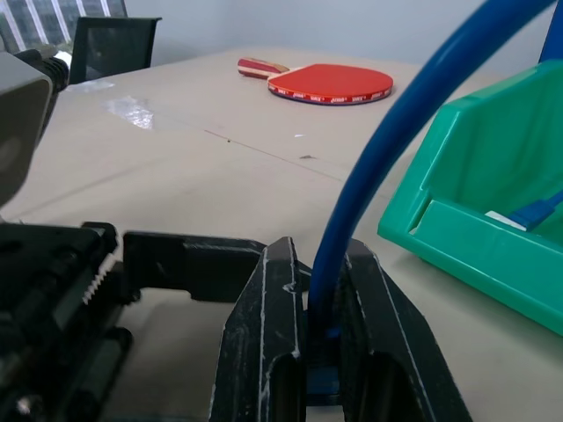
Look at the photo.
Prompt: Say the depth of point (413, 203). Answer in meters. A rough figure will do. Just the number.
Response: 0.15

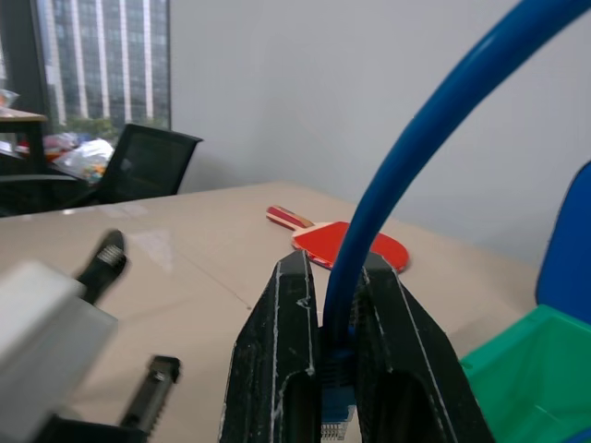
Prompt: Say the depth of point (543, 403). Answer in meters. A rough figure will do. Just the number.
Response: 0.26

